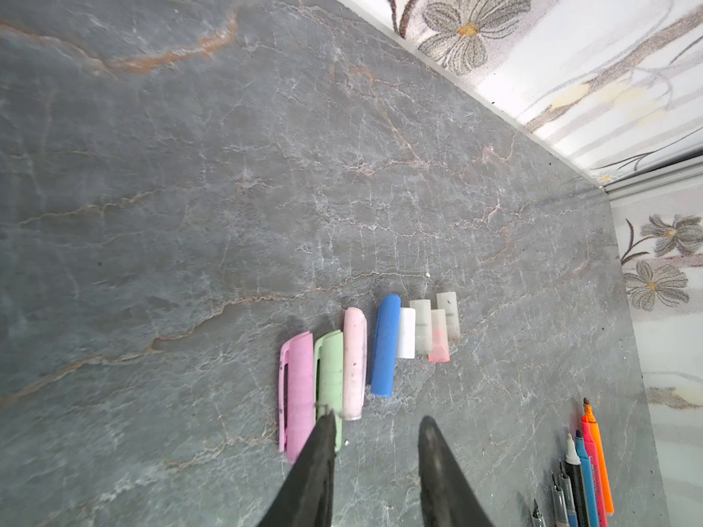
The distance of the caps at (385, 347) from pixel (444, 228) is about five inches.
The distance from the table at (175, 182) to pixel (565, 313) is seventeen inches.
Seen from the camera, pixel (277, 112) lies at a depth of seven inches.
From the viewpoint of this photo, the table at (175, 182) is six inches away.
